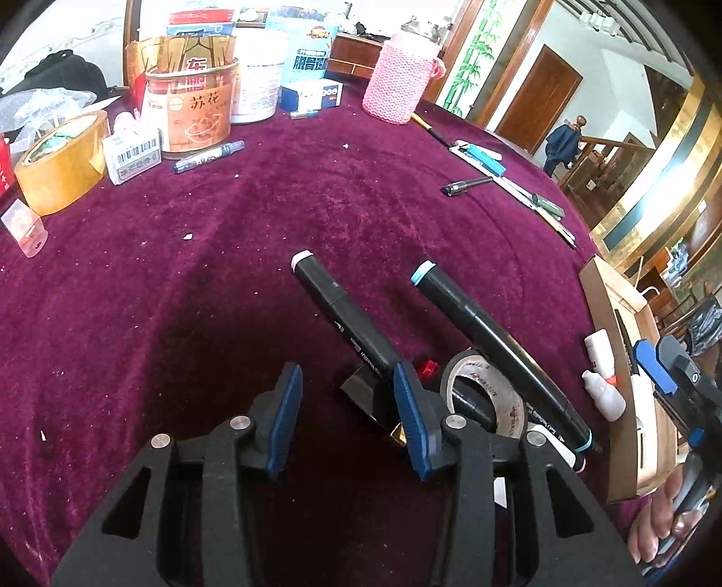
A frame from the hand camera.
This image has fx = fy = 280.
farther from camera: the blue-capped marker at pixel x=497, y=352 than the pink knit-covered bottle at pixel x=402, y=81? Answer: Nope
I want to know how far pixel x=535, y=142 is from the camera. (Unit: millimetres) No need to be exact. Answer: Along the camera's viewing axis, pixel x=535, y=142 is 3517 millimetres out.
If you measured straight from pixel x=197, y=415 to the blue-capped marker at pixel x=497, y=352 with a ruler, what would you get, in millimetres? No need to be exact. Answer: Between pixel x=197, y=415 and the blue-capped marker at pixel x=497, y=352, the distance is 143 millimetres.
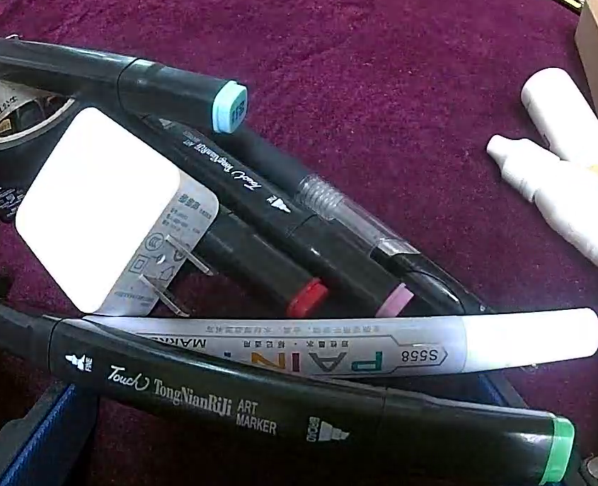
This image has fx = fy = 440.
farther from camera: the green-capped marker at pixel x=274, y=397 than pixel x=355, y=64? Answer: Nope
I want to know how far the white paint pen at pixel x=345, y=347 is from the camera. (Unit: millimetres) No need to be exact. Answer: Along the camera's viewing axis, the white paint pen at pixel x=345, y=347 is 99 millimetres out.
If you measured straight from the green-capped marker at pixel x=274, y=397 to the white paint pen at pixel x=345, y=347 with a ruler, what would you get, in millimetres? No need to be exact. Answer: Between the green-capped marker at pixel x=274, y=397 and the white paint pen at pixel x=345, y=347, the distance is 27 millimetres.
